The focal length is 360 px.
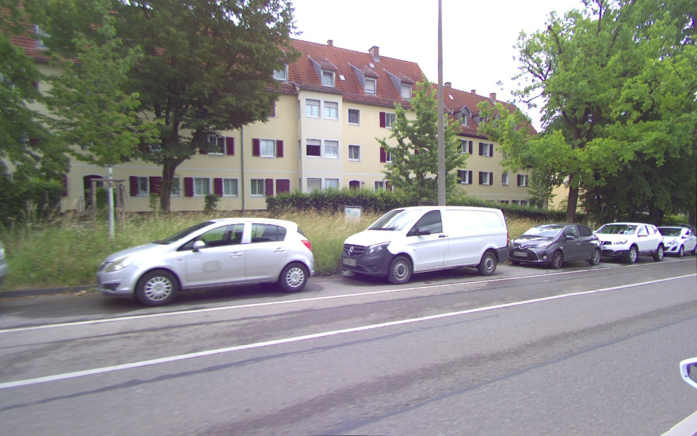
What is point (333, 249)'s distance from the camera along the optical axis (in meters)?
10.4

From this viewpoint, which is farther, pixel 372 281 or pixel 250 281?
pixel 372 281

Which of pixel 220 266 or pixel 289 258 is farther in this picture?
pixel 289 258

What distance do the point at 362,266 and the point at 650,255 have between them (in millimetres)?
15095

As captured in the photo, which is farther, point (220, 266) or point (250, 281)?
point (250, 281)

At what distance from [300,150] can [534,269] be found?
1959 cm

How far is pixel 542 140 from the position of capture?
20.9 m

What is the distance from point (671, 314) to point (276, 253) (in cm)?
699

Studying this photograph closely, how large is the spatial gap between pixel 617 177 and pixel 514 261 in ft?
53.1

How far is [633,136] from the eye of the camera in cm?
2006

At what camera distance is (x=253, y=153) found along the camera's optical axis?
86.9ft

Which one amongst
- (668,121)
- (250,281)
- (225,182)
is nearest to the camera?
(250,281)

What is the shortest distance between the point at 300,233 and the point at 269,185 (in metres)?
20.0

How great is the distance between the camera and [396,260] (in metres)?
8.56

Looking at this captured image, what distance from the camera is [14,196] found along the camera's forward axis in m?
14.5

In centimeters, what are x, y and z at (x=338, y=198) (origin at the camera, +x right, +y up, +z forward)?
(-79, 131, 2157)

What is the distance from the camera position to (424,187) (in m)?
15.9

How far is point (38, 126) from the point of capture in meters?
11.7

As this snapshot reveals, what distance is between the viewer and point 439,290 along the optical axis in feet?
24.6

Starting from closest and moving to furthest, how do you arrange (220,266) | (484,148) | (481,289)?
(220,266), (481,289), (484,148)

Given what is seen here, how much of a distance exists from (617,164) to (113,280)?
2734cm

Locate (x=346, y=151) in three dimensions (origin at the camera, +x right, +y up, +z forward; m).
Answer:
(-0.41, 5.56, 29.81)

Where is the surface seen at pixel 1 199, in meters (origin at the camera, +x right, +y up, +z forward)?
(-14.00, 0.82, 14.33)
